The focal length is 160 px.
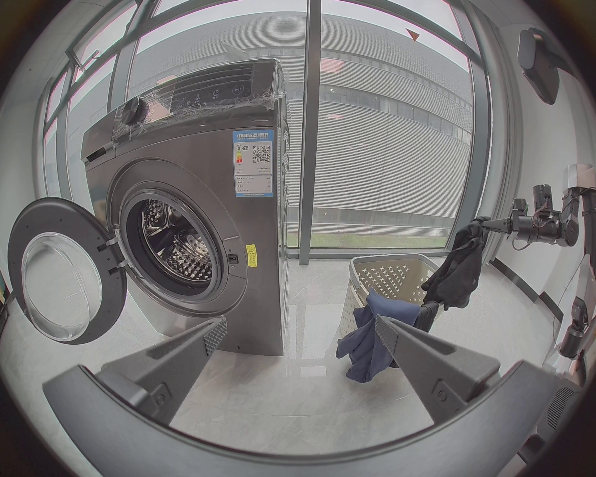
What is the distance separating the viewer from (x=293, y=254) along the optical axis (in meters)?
1.148

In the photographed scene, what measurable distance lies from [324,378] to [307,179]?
92.5cm

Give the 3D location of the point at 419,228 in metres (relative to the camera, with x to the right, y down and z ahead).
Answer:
(1.063, -0.084, 1.199)

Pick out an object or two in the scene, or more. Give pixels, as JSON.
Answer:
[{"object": "drum", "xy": [177, 245]}]

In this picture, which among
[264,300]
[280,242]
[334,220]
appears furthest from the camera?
[334,220]

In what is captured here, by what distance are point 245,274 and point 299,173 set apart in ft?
2.439

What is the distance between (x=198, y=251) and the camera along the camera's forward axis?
1.917 feet

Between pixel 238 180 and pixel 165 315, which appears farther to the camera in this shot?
pixel 165 315

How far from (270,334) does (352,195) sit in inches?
38.06

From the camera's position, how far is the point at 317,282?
0.958 meters

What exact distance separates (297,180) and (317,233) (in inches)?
16.68

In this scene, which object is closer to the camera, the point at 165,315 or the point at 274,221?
the point at 274,221

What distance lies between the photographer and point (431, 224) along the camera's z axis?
3.883 ft

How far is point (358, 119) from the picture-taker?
83.1cm

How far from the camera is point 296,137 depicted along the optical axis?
2.703 ft

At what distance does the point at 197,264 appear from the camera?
0.536 meters

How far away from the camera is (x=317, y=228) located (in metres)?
1.169

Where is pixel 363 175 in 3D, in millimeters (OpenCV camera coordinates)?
(443, -419, 1000)
